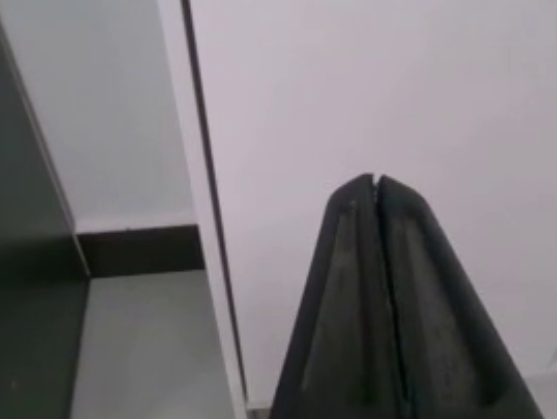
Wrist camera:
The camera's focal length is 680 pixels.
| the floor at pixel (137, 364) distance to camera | 75 cm |
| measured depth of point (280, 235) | 41 cm |
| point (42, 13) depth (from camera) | 60 cm |
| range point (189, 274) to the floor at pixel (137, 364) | 13 cm |
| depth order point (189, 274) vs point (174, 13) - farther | Point (189, 274) |
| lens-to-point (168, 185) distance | 75 cm |
